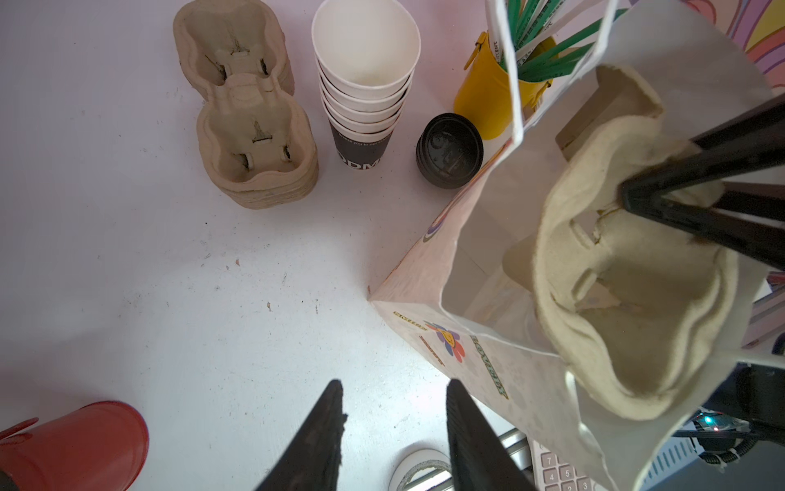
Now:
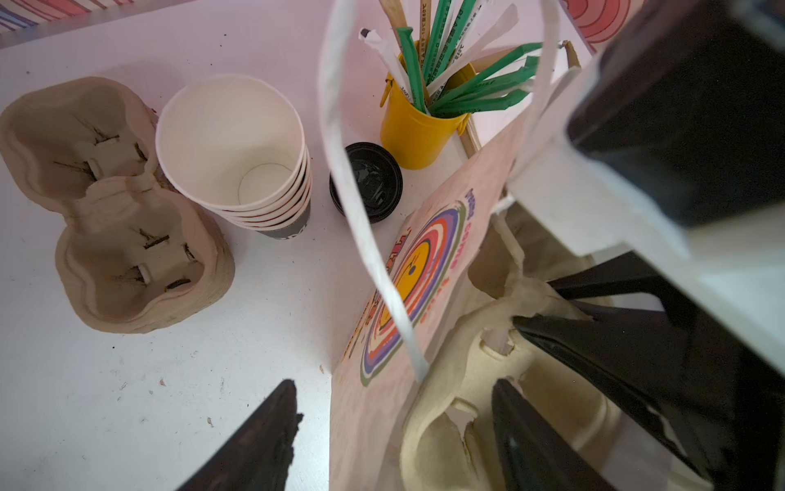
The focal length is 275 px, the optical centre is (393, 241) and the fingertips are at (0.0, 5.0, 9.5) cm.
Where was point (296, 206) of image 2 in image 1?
[391, 120]
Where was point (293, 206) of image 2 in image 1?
[390, 119]
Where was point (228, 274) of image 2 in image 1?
[313, 180]
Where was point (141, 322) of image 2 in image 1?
[249, 186]
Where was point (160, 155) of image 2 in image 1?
[313, 40]
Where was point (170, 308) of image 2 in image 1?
[272, 182]
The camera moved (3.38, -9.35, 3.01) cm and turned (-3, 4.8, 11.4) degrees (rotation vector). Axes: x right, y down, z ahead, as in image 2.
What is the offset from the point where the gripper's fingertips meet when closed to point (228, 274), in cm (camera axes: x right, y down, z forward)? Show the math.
Same point in image 1: (313, 180)
Lens distortion: small
Corrected for the turn = (313, 180) rotated by (3, -4.8, -11.4) degrees = (274, 183)
Disparity in y = 183 − 274 = -91 px
Pixels from centre = 183 − 241 = -58 px
Depth = (focal length × move down − pixels from centre × move ahead) ÷ disparity = (275 × (-9.35) − (-58) × 3.01) ÷ (-91) = (-2571.25 − (-174.58)) ÷ (-91) = -2396.67 ÷ (-91) = 26.3 cm
Right of the camera ≈ -15.8 cm
Down from the camera ≈ 3.0 cm
From the fingertips = (right, down, depth) − fingertips = (-15.8, 3.0, 26.3) − (0.0, 5.0, 9.5) = (-15.8, -2.0, 16.8) cm
If I closed now, would that point be between the fingertips? no
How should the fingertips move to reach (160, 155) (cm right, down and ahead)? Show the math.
Same point in image 1: (313, 40)
Lens distortion: small, but non-square pixels can throw off triangulation
Estimated depth ≈ 16.6 cm
Right of the camera ≈ -14.1 cm
Down from the camera ≈ -4.9 cm
From the fingertips = (right, down, depth) − fingertips = (-14.1, -4.9, 16.6) − (0.0, 5.0, 9.5) = (-14.1, -9.9, 7.1) cm
If I closed now, would that point be between the fingertips? no
